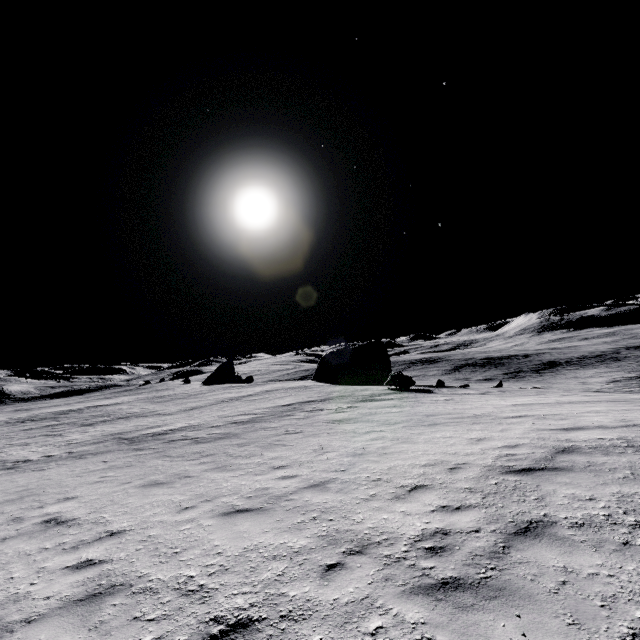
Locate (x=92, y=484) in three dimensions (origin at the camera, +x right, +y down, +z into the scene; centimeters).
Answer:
(-706, 511, 994)

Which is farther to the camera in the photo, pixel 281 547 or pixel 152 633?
pixel 281 547

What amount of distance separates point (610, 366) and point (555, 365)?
31.0 ft

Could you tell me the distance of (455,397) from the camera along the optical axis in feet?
64.8

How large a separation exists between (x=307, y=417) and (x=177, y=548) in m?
12.3

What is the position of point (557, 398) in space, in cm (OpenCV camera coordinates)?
(1273, 421, 1716)

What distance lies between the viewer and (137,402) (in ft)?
152

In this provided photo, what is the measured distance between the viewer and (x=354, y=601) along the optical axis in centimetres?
345

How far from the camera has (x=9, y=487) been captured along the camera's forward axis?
11.1 metres

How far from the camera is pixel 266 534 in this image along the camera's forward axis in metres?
5.15

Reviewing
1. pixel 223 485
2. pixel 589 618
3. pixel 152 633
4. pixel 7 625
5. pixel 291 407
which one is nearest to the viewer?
pixel 589 618

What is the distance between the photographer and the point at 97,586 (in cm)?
432

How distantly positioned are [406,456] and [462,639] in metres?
5.78

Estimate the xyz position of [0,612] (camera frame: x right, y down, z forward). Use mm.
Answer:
(-4056, 3713, 4062)

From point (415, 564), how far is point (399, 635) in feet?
3.59

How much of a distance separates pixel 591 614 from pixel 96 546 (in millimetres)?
7007

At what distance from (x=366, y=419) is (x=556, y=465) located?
8.91 m

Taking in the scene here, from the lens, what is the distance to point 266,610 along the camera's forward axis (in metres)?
3.48

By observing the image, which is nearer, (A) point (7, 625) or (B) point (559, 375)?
(A) point (7, 625)

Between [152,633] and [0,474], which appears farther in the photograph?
[0,474]

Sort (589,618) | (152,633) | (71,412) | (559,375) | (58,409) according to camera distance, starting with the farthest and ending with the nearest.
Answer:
(559,375) > (58,409) > (71,412) > (152,633) > (589,618)

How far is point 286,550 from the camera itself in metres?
4.61

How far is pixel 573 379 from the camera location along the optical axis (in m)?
56.7
